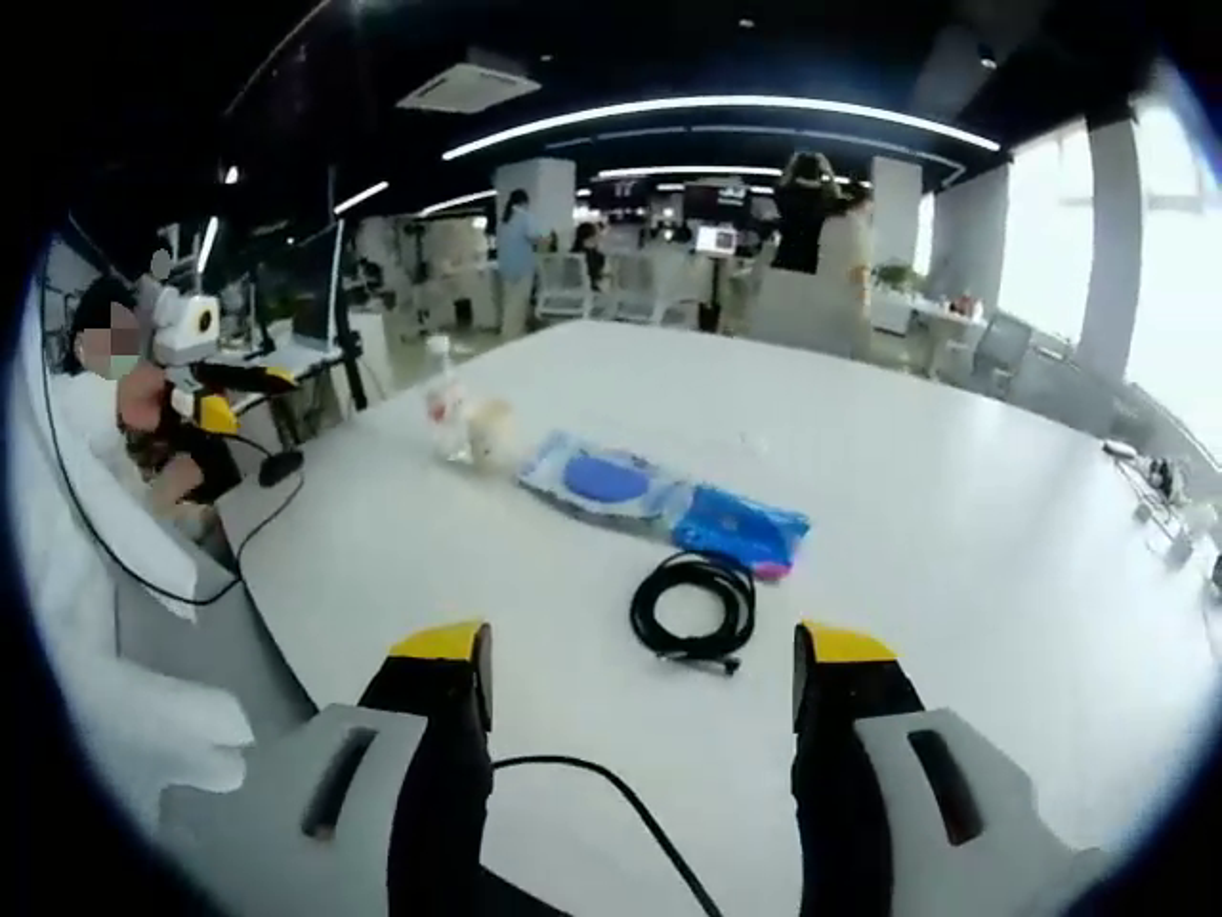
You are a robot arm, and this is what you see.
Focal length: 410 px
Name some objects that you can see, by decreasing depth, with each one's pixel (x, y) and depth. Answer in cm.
white office chair: [632, 314]; 343.0 cm
computer monitor: [608, 195]; 322.3 cm
computer monitor: [715, 241]; 315.8 cm
white office chair: [566, 289]; 305.0 cm
computer monitor: [703, 201]; 302.4 cm
green potted plant: [898, 276]; 269.9 cm
clear plastic bottle: [445, 400]; 49.7 cm
beige round object: [489, 423]; 48.5 cm
blue white wipes pack: [623, 490]; 47.1 cm
blue plastic packet: [764, 539]; 38.8 cm
coiled black cable: [730, 579]; 35.0 cm

